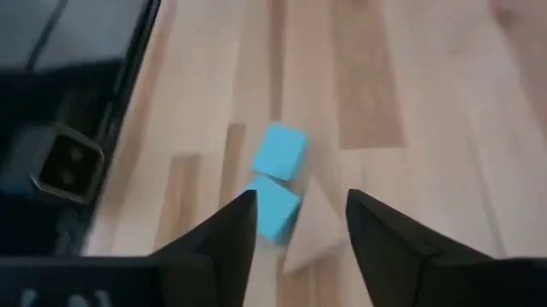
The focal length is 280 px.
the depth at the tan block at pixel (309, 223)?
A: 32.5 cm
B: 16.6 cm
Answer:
B: 16.6 cm
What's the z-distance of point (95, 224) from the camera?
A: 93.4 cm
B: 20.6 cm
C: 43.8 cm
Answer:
B: 20.6 cm
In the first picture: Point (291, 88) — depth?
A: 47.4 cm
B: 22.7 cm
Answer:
B: 22.7 cm
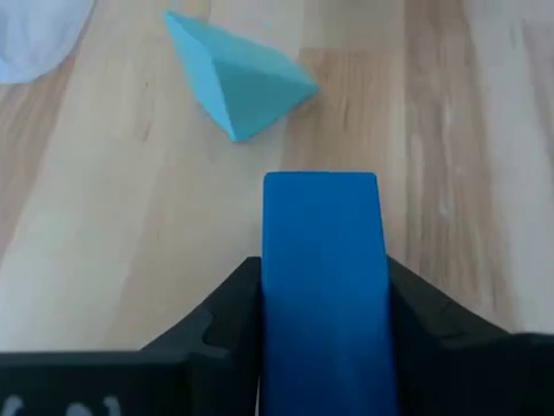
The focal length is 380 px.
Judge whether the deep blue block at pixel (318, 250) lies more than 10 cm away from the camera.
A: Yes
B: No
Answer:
B: No
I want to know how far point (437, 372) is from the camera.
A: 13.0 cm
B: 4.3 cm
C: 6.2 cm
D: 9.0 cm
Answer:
C: 6.2 cm
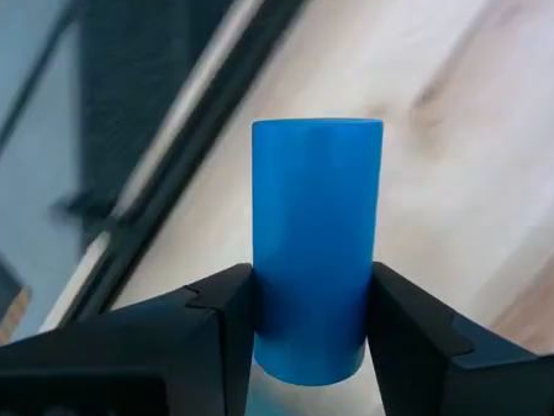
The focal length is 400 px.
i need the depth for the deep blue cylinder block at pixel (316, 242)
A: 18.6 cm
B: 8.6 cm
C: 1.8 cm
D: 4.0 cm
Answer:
B: 8.6 cm
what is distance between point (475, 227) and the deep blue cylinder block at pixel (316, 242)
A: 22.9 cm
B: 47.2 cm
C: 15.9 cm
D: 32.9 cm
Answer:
C: 15.9 cm
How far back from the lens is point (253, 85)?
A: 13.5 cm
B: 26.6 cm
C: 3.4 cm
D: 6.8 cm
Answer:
B: 26.6 cm
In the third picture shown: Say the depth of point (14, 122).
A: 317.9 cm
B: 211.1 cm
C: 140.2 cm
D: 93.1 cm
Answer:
C: 140.2 cm
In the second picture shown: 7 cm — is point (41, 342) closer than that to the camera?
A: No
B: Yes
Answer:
A: No
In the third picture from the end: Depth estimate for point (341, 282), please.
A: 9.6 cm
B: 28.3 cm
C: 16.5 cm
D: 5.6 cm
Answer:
C: 16.5 cm
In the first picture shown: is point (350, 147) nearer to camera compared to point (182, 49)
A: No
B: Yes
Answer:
B: Yes
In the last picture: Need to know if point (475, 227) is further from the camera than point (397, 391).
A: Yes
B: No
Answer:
A: Yes
